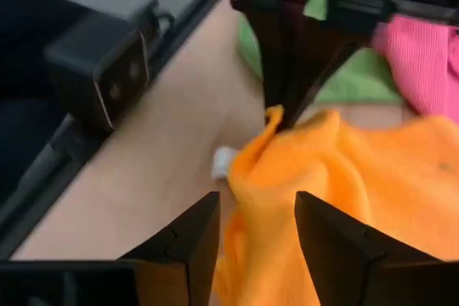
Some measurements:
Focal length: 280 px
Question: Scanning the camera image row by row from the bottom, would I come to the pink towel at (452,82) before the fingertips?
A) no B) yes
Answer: A

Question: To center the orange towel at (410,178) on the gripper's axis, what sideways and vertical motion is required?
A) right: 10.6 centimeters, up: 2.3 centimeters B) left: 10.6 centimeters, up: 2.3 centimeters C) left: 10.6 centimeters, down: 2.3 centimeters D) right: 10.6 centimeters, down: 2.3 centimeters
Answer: D

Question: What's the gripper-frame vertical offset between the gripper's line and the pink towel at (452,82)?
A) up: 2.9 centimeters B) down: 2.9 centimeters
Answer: A

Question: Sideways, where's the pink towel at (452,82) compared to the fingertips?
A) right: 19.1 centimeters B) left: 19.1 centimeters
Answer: A

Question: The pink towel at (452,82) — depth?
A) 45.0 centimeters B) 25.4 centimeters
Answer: B

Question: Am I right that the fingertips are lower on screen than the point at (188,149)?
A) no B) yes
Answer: B

